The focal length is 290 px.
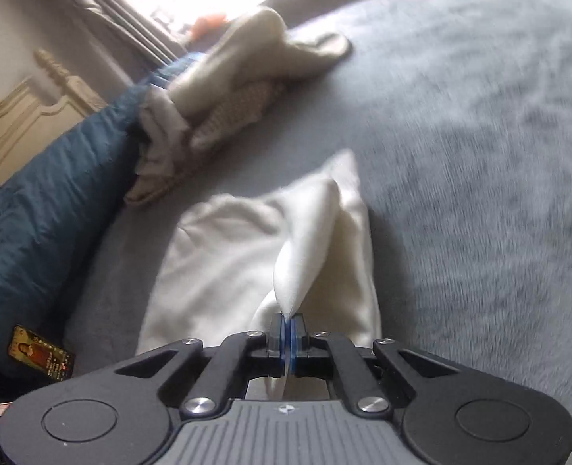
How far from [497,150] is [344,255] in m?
0.182

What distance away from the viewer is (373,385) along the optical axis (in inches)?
2.43

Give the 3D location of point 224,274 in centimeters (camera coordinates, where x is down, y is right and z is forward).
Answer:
(3.7, -5.6, 26.1)

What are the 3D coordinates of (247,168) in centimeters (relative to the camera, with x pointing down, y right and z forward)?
(-8.9, -5.3, 40.3)

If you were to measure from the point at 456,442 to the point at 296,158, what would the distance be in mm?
336

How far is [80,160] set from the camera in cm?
62.0

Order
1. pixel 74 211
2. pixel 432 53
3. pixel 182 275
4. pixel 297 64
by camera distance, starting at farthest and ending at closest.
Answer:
pixel 74 211 → pixel 297 64 → pixel 432 53 → pixel 182 275

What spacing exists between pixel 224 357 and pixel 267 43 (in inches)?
21.46

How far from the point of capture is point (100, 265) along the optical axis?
1.793ft

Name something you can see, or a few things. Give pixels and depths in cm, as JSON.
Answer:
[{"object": "bed cover", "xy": [487, 174], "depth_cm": 20.2}, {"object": "white garment", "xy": [229, 254], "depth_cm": 27.2}]

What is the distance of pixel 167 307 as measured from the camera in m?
0.271

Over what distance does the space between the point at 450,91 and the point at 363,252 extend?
9.85 inches

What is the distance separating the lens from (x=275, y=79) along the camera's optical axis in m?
0.484

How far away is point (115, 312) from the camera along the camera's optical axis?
1.338 feet

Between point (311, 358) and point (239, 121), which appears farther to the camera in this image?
point (239, 121)

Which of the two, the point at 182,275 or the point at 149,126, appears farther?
the point at 149,126

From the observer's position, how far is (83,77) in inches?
45.40

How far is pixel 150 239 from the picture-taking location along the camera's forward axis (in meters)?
0.460
